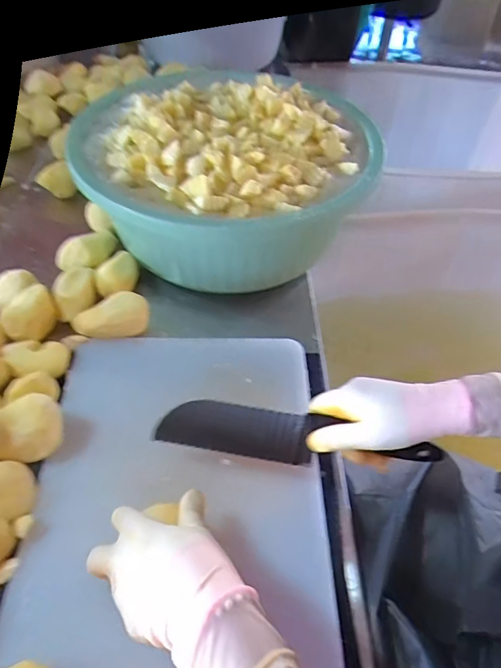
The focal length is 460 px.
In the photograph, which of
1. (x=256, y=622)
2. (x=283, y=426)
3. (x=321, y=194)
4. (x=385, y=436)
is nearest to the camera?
(x=256, y=622)

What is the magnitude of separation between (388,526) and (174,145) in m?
0.479

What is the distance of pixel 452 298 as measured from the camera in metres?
1.108

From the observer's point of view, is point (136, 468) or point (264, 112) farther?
point (264, 112)

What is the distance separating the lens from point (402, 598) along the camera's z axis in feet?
1.402

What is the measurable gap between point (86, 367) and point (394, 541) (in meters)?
0.367

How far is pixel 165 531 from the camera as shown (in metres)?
0.343

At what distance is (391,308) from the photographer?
1.103 m

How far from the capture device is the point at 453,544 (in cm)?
44.0

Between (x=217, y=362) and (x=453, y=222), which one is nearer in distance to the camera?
(x=217, y=362)

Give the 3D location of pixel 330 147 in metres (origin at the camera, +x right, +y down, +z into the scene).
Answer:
(0.103, -0.239, 0.587)

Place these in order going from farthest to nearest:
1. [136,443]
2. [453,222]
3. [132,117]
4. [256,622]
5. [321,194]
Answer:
[453,222] → [132,117] → [321,194] → [136,443] → [256,622]

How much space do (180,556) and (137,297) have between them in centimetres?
32.4

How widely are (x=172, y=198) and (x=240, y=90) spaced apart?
265 mm

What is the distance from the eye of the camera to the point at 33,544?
0.401 m

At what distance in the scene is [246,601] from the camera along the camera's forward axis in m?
0.288

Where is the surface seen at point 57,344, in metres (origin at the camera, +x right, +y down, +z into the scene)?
(-0.227, 0.012, 0.535)

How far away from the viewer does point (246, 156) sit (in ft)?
1.769

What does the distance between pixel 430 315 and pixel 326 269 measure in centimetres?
28.5

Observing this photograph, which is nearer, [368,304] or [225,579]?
[225,579]

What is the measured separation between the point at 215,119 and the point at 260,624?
571 mm

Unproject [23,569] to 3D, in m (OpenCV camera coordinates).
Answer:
(-0.194, 0.202, 0.391)

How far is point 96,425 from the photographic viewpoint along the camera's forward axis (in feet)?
1.539
